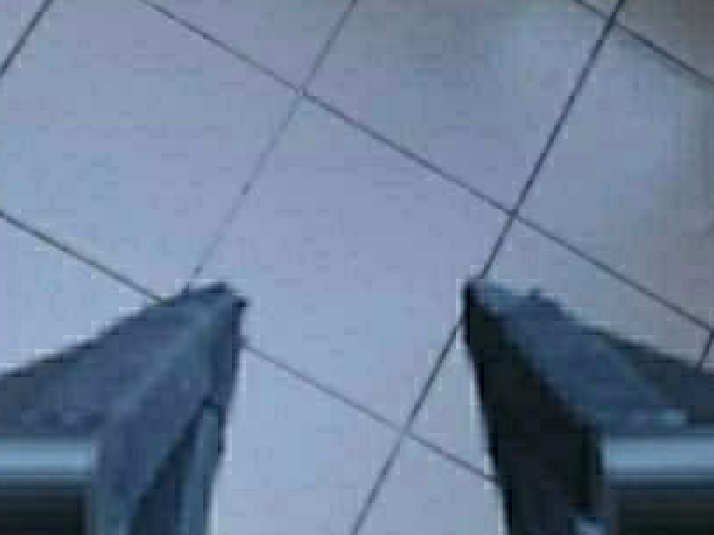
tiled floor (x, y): (339,79)
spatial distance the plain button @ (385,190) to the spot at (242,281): Plain button not visible
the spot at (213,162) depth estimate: 1.30 m
